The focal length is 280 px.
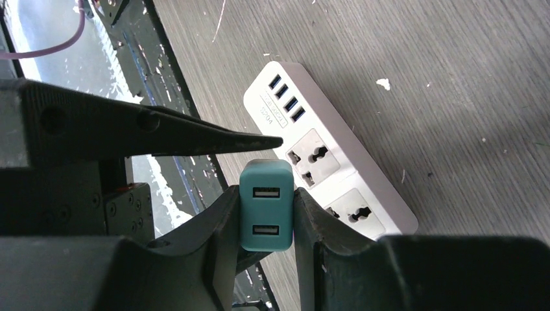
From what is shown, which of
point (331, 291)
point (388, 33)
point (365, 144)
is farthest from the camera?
point (365, 144)

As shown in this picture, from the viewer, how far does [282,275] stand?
0.933 ft

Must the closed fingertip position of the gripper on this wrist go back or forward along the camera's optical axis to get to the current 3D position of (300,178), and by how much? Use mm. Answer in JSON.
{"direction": "forward", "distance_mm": 61}

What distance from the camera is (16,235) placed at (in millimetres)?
77

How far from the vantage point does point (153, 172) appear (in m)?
0.403

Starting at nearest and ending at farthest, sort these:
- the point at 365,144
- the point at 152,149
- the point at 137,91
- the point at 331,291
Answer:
1. the point at 331,291
2. the point at 152,149
3. the point at 365,144
4. the point at 137,91

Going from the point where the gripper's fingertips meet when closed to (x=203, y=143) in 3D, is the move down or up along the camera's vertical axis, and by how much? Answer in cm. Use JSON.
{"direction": "up", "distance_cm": 2.5}

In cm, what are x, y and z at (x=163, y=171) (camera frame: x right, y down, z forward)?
(-14.9, 1.7, 38.5)

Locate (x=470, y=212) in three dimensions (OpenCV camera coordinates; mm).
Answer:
(123, 33, 172)

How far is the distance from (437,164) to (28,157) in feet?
0.655

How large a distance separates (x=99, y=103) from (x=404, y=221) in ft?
0.581

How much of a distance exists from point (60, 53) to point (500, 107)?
2.287 feet

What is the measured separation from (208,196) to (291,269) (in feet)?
0.426

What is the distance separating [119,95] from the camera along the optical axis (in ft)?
1.394

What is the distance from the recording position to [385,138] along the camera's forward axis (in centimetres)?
19.5

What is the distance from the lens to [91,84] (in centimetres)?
48.4

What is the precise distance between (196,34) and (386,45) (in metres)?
0.200

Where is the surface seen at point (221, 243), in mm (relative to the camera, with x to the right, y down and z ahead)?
(-15, 26, 86)

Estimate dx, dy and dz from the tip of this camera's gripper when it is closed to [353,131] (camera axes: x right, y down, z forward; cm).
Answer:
(6.4, -3.9, 6.0)

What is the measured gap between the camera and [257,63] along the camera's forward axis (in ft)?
0.831

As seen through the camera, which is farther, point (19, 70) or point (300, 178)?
point (19, 70)

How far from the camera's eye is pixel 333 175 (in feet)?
0.631

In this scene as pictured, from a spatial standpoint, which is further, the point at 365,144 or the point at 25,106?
the point at 365,144

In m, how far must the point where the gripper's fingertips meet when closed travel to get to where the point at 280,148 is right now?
0.073

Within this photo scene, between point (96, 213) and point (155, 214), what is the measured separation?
0.335 meters

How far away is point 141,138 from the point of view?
0.102 meters

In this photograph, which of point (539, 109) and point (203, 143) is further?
point (539, 109)
